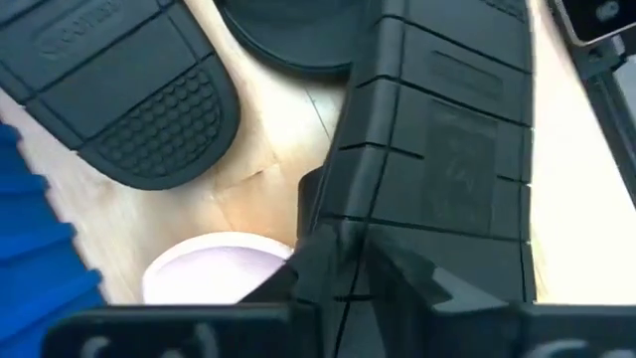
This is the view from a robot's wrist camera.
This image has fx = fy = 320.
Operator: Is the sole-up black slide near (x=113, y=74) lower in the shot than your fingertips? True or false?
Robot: False.
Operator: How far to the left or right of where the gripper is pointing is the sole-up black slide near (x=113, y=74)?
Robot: 105 millimeters left.
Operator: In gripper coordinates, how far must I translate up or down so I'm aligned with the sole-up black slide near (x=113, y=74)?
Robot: 52 millimeters up.
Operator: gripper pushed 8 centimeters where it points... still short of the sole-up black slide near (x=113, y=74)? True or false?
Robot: False.
